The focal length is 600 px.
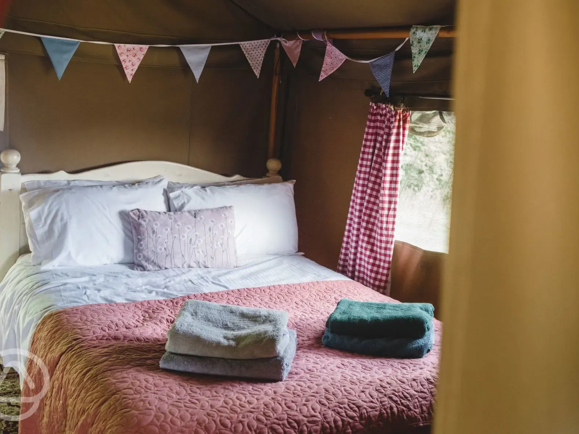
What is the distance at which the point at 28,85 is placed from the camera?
2893 millimetres

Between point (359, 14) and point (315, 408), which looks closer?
point (315, 408)

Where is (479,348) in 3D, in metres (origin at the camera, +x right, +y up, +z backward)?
(0.22, -0.15, -0.69)

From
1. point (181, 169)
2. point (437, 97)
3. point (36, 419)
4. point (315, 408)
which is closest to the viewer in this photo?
point (315, 408)

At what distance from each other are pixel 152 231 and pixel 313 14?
134 cm

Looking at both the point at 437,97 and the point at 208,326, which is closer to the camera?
the point at 208,326

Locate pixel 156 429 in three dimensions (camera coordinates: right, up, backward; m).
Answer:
(-0.32, -0.52, -1.45)

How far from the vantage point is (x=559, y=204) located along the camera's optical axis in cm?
71

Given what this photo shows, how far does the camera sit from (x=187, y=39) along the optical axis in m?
3.27

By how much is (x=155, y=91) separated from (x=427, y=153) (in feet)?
4.88

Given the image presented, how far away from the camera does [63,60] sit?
2.89m

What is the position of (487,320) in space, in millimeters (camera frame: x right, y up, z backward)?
(229, -120, -693)

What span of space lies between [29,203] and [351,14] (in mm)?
1736

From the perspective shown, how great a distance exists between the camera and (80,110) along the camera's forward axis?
3045mm

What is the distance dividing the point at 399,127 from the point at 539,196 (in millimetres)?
2199

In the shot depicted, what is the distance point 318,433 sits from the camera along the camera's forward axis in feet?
5.02

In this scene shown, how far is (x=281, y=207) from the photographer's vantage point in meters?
3.26

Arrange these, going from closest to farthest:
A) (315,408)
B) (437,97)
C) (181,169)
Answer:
(315,408) < (437,97) < (181,169)

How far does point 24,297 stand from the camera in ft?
7.88

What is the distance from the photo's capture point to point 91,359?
1805 mm

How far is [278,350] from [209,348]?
0.21m

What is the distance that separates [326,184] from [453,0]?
4.39 feet

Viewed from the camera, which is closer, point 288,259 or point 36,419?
point 36,419
